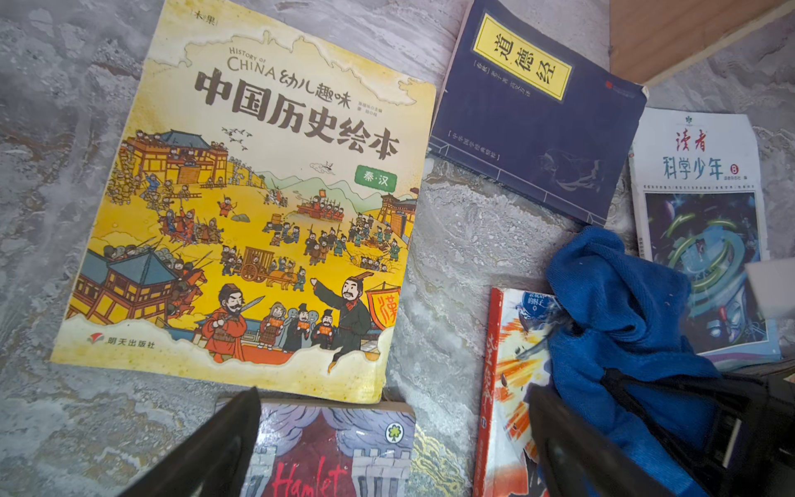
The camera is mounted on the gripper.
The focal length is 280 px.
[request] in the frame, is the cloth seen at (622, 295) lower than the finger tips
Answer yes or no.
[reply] No.
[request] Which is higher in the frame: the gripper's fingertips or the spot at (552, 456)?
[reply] In the frame, the gripper's fingertips appear higher than the spot at (552, 456).
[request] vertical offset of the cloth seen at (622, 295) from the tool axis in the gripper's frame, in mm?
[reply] Shift 43 millimeters down.
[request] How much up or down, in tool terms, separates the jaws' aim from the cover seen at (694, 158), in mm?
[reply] Move 29 millimeters up.
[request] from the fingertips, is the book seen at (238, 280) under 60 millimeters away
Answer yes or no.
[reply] no
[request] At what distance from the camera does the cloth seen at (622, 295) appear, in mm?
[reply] 215 millimeters or so.
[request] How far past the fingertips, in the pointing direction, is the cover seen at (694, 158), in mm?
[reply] 248 millimeters.
